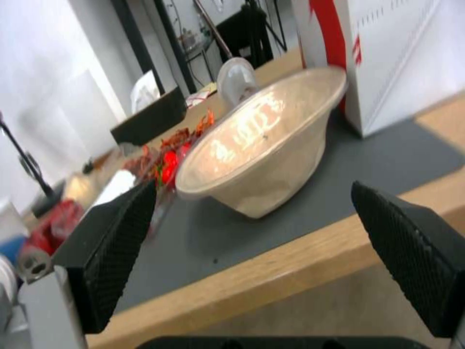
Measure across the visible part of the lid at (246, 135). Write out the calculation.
Physical span ~ 21.0 cm
Opposite edges: (176, 187), (339, 67)
Apparent span = sqrt((339 - 176)**2 + (187 - 67)**2) = 202 px
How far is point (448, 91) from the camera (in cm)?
25.3
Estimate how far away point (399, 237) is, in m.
0.087
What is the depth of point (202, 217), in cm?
32.1
